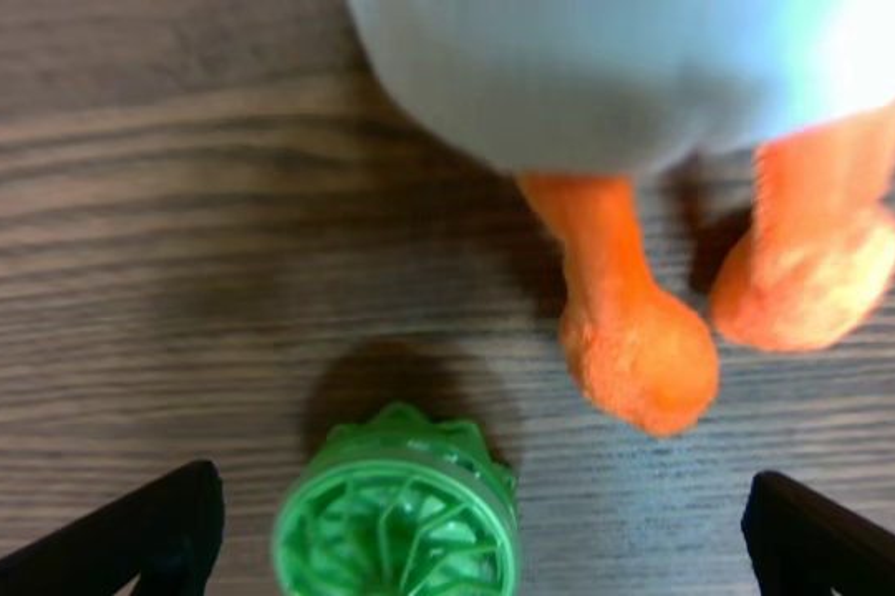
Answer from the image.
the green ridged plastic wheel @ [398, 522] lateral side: left
